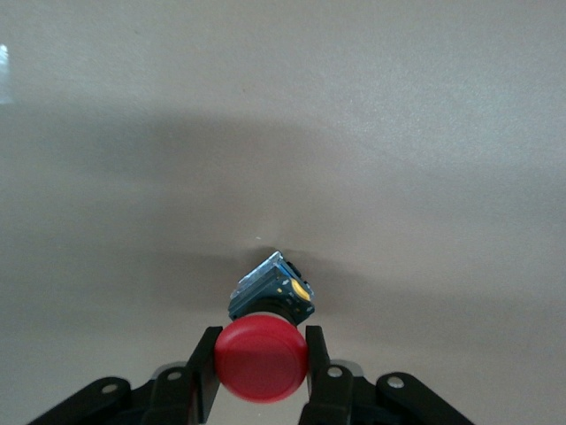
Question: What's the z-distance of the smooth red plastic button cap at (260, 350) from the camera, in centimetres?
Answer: 13.1 centimetres

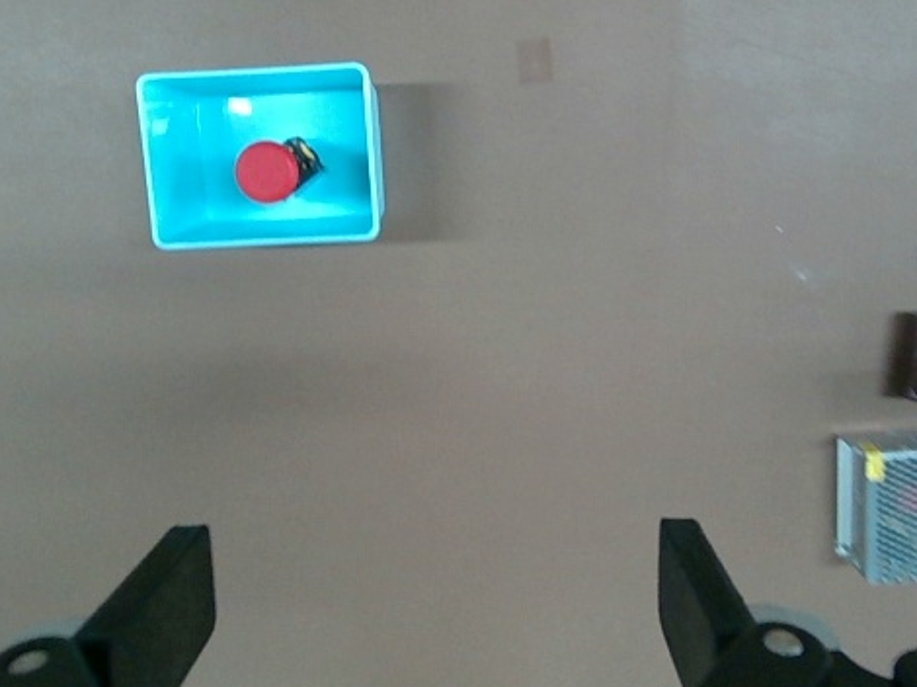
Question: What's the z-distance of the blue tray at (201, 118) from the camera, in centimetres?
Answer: 52.9 centimetres

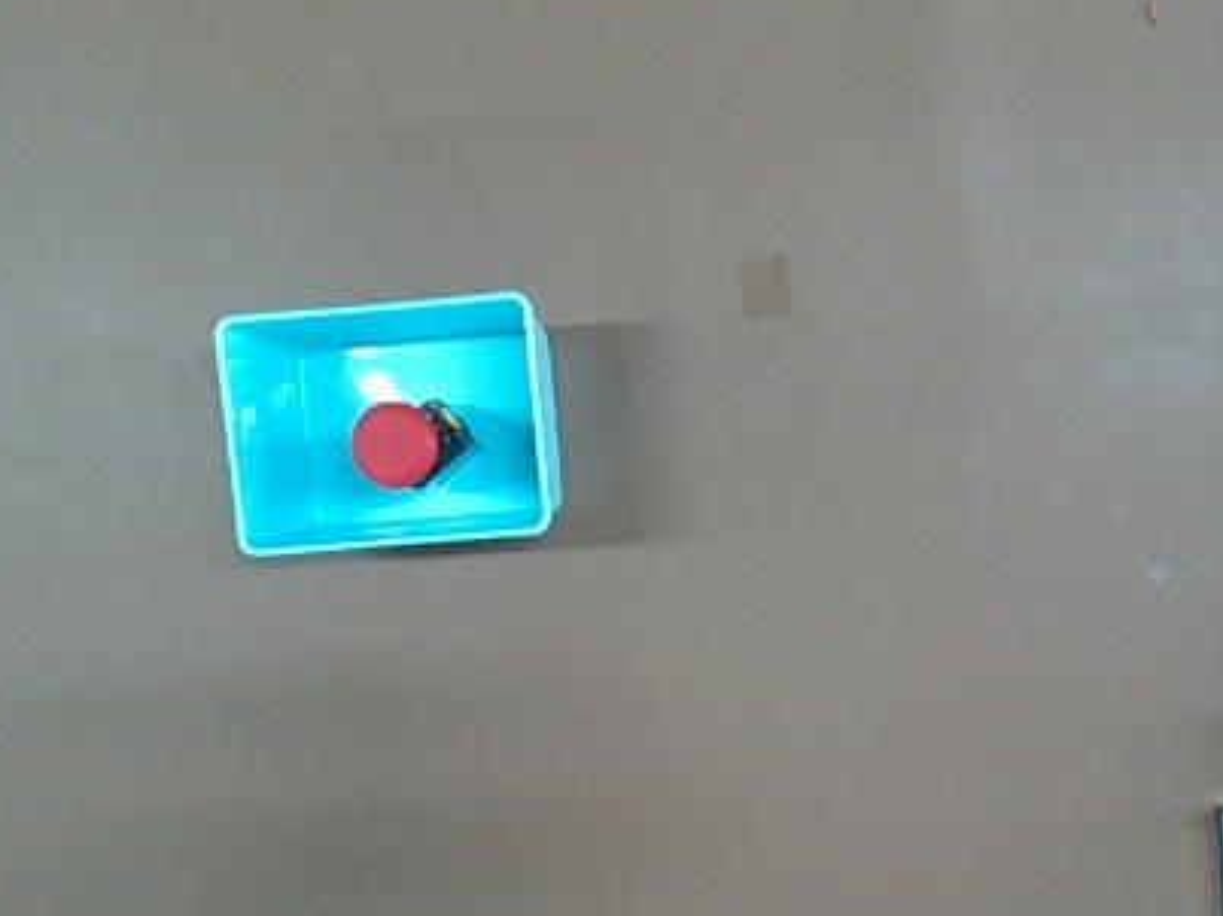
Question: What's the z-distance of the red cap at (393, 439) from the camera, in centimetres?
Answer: 51.8 centimetres

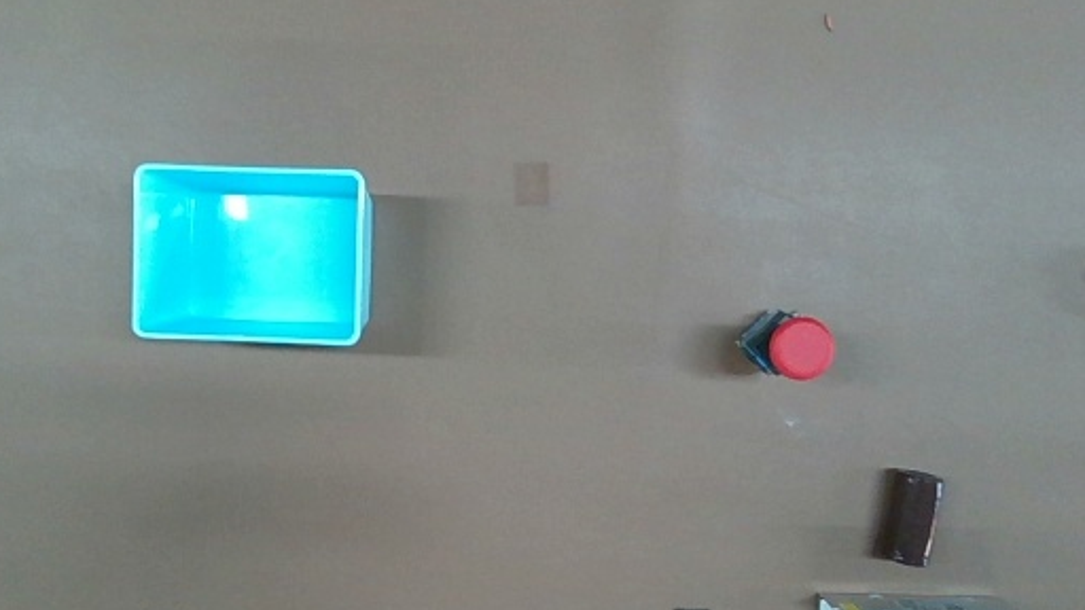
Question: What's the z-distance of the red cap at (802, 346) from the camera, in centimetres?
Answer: 49.2 centimetres

